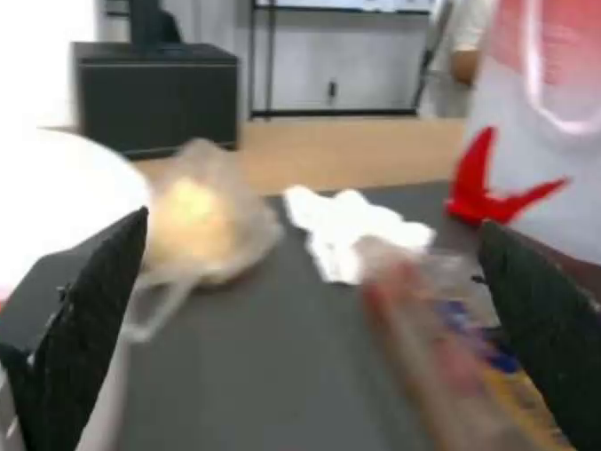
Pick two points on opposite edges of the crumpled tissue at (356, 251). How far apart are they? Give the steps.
Real size ≈ 8.6 cm
Opposite edges: (354, 285), (361, 192)
Apparent size = √((361 - 354)² + (285 - 192)²) = 93 px
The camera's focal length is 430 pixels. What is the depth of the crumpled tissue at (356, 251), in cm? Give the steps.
Depth = focal length · real size / apparent size = 430 · 8.6 / 93 = 39.8 cm
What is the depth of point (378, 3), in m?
2.914
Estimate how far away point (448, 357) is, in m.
0.252
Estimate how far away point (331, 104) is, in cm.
325.7
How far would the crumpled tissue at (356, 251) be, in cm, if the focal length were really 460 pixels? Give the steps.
Depth = focal length · real size / apparent size = 460 · 8.6 / 93 = 42.5 cm
